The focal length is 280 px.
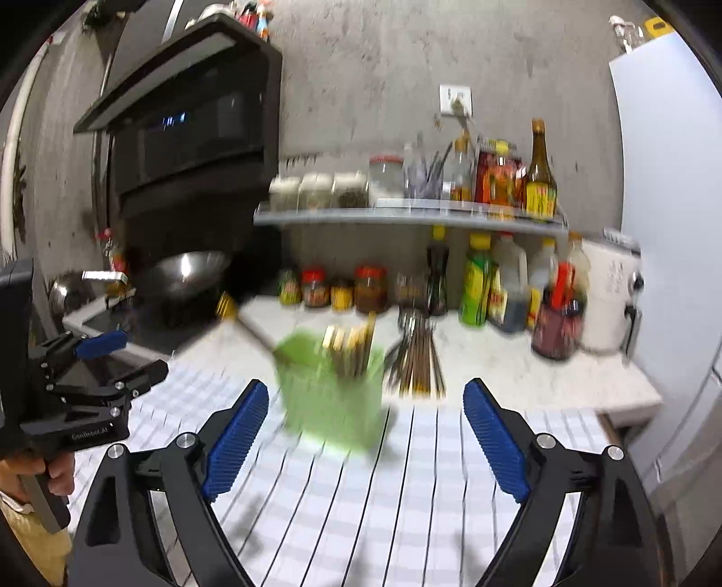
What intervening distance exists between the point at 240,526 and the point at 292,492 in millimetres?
84

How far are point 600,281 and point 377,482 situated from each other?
62.6 cm

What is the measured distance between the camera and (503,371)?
518mm

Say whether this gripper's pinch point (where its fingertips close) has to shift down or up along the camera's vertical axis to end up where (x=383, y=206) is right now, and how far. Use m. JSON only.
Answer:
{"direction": "up", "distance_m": 0.275}

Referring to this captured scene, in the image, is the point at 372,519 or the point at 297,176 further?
the point at 297,176

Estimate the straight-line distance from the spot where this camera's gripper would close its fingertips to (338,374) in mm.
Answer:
158

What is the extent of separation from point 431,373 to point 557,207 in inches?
20.11

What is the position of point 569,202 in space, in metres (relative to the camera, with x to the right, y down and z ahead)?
(0.589, -0.304, 0.595)

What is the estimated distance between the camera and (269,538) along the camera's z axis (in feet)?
0.716

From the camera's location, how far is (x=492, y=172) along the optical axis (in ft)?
1.797

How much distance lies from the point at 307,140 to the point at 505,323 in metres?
0.746

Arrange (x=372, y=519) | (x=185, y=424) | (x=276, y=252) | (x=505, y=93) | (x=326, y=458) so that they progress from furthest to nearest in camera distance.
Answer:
(x=276, y=252) → (x=505, y=93) → (x=185, y=424) → (x=326, y=458) → (x=372, y=519)

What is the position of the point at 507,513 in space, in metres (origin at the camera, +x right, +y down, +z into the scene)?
(0.174, 0.249, 0.235)

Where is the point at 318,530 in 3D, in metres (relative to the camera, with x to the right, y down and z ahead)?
(-0.052, 0.248, 0.235)

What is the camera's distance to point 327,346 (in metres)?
0.224

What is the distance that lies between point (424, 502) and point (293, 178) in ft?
2.714

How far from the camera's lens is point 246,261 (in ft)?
2.802

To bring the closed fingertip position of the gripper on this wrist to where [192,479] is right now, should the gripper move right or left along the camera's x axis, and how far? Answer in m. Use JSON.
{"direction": "left", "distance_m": 0.047}

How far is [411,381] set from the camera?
50.3 cm

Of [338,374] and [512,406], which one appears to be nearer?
[338,374]

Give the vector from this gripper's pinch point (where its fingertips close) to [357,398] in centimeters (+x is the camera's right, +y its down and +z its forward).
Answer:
(-1.0, 6.8, 18.4)

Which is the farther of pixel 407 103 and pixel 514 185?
pixel 407 103

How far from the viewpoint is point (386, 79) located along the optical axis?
22.55 inches

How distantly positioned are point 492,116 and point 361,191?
430mm

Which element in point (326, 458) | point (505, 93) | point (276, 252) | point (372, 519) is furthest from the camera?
point (276, 252)

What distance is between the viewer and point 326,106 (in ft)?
2.084

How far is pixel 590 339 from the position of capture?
52.9cm
